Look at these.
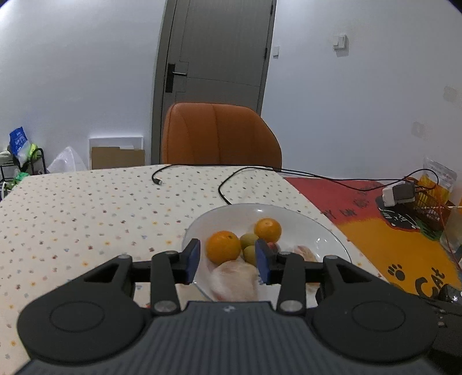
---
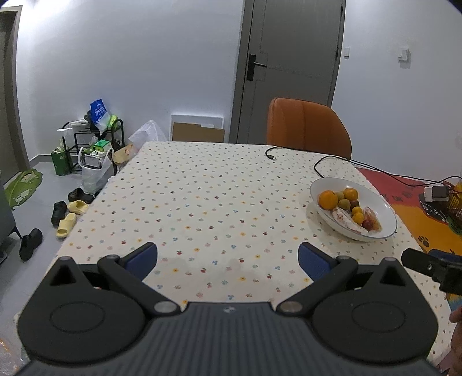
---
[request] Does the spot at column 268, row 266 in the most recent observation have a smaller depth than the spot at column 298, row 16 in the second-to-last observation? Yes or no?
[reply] yes
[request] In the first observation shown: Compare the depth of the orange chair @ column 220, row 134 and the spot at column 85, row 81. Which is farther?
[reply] the spot at column 85, row 81
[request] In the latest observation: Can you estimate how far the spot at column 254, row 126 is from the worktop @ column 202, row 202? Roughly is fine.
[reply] approx. 1545 mm
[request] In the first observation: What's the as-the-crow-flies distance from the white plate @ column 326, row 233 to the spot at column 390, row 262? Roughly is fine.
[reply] approx. 158 mm
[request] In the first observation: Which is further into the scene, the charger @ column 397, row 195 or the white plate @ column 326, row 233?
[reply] the charger
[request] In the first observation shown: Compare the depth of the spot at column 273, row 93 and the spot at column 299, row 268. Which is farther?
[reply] the spot at column 273, row 93
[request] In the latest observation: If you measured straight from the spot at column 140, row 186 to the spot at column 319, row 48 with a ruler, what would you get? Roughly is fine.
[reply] approx. 1828 mm
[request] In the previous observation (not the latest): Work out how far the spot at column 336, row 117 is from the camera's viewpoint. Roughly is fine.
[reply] approx. 953 mm
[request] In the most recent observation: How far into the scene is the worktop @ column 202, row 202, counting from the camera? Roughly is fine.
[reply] approx. 397 mm
